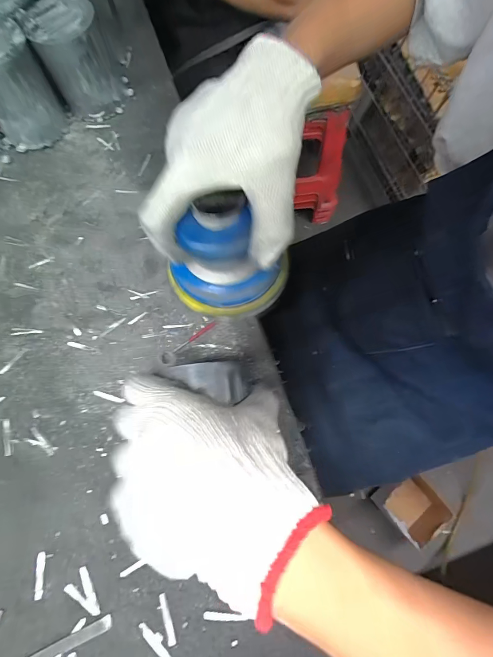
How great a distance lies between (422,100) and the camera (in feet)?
3.163

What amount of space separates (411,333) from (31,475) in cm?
44.0

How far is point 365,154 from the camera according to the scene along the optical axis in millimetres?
1251

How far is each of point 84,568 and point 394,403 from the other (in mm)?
368

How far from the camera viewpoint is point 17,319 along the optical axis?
39.0cm

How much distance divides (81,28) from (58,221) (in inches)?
9.00

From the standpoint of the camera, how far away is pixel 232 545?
7.25 inches

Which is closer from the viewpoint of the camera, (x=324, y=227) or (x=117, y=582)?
(x=117, y=582)

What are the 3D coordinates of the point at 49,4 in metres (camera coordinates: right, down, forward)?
(-0.248, -0.409, 0.376)

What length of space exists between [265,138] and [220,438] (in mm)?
193

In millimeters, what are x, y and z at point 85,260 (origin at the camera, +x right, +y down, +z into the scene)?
(-200, -89, 408)

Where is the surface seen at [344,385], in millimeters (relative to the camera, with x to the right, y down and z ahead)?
(125, 68, 446)

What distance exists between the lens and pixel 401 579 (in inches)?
7.75

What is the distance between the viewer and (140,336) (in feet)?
1.252

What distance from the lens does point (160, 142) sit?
449 millimetres

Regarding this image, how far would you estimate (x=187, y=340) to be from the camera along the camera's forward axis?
37.8cm

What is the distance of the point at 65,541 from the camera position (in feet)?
1.106

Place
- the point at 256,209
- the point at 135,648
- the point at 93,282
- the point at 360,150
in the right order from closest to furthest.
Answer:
the point at 256,209 < the point at 135,648 < the point at 93,282 < the point at 360,150

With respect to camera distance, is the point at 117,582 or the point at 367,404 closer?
the point at 117,582

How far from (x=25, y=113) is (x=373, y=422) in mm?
595

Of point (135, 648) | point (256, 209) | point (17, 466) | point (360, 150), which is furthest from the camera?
point (360, 150)

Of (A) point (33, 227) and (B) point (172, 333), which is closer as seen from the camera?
(B) point (172, 333)

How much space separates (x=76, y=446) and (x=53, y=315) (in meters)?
0.149
